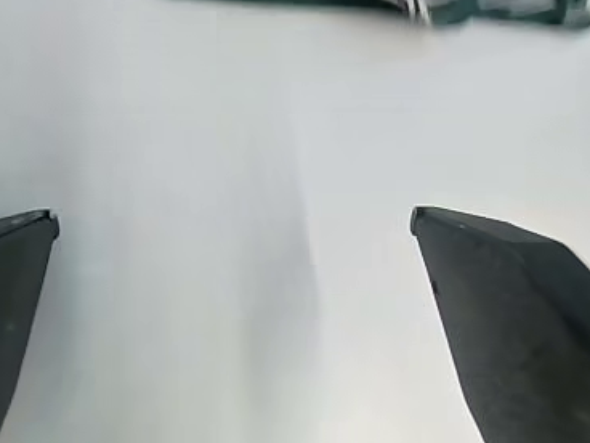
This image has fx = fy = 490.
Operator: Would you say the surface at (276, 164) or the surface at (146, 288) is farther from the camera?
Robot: That's the surface at (276, 164).
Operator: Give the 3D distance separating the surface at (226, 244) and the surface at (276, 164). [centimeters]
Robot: The distance is about 3.3 centimeters.
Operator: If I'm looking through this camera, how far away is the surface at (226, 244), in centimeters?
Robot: The surface at (226, 244) sits about 12.7 centimeters away.
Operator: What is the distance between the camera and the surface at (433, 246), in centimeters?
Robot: 9.7 centimeters, roughly.
